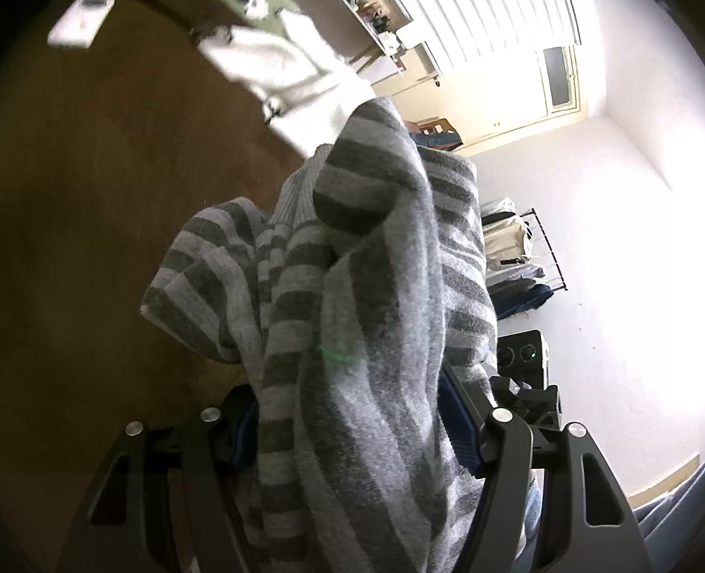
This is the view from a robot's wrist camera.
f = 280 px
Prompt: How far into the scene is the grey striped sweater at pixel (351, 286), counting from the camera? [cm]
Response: 7.6cm

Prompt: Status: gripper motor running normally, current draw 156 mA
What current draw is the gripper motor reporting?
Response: The gripper motor is reporting a current draw of 156 mA.

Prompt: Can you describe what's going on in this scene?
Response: A gripper with black jaws is holding up a bunched, striped knit garment in front of the camera. Behind it is a room with pale walls, more fabric lying on a dark brown surface, and clothes on a rack by the wall. The view is tilted, so the room appears at an angle.

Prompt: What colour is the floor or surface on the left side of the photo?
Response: Dark brown

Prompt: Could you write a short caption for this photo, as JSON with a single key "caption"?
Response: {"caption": "A gripper holds a bunched striped garment in a tilted view of a pale-walled room"}

